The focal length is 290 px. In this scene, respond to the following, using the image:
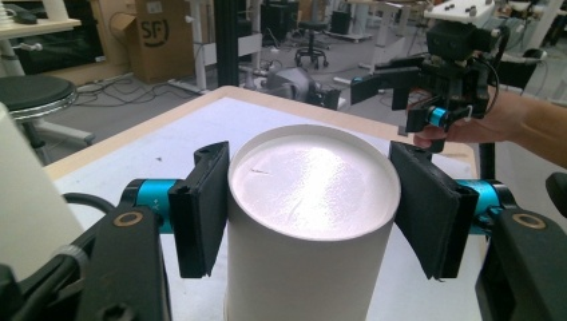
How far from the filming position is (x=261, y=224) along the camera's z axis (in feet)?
0.241

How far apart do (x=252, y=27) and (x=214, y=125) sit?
266.5cm

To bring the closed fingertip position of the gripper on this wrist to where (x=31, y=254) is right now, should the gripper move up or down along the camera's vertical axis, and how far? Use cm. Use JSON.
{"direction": "down", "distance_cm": 2.9}

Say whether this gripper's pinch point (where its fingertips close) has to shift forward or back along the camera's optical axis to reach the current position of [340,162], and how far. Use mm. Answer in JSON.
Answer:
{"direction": "back", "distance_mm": 22}

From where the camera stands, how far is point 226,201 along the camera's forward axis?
9.2cm

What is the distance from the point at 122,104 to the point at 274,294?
2.356 m

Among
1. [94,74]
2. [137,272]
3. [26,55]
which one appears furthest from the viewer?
[94,74]

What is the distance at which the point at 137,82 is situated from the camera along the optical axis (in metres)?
2.491

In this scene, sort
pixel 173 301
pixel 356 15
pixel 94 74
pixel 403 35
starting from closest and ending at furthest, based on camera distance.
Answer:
pixel 173 301, pixel 94 74, pixel 403 35, pixel 356 15

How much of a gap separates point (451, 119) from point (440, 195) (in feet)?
0.665

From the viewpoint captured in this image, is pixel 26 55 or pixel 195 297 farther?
pixel 26 55

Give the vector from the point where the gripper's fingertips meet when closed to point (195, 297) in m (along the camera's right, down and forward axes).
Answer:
(-0.088, 0.115, 0.145)

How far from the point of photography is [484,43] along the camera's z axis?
26.5 centimetres

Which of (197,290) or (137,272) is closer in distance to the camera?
(137,272)

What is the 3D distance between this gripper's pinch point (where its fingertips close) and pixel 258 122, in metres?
0.459

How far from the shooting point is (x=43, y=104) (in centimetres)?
87.6

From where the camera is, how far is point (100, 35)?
2.366m

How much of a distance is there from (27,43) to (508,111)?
2.098m

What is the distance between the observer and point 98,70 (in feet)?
7.944

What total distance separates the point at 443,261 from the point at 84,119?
2248 mm

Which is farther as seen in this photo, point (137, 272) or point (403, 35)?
point (403, 35)

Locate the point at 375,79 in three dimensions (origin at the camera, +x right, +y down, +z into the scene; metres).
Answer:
(0.099, -0.087, 0.313)

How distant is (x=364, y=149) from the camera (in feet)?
0.309

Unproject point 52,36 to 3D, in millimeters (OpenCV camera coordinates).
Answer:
(-1704, -913, 2125)

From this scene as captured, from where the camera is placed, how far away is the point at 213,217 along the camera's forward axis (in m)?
0.082

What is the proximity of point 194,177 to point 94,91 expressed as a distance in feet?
8.783

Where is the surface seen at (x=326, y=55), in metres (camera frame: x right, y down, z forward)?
(0.563, -1.368, 3.779)
